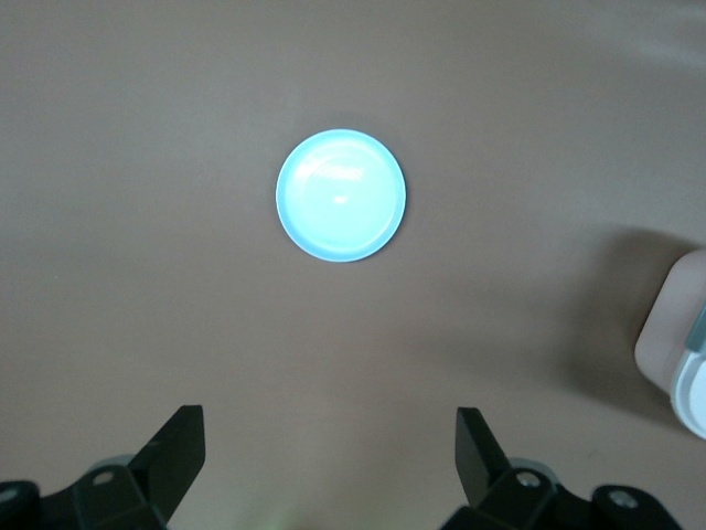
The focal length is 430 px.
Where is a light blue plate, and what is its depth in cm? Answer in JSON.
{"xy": [342, 193], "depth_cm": 61.6}
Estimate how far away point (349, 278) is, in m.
0.640
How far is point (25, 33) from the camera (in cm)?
63.7
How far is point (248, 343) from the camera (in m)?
0.668
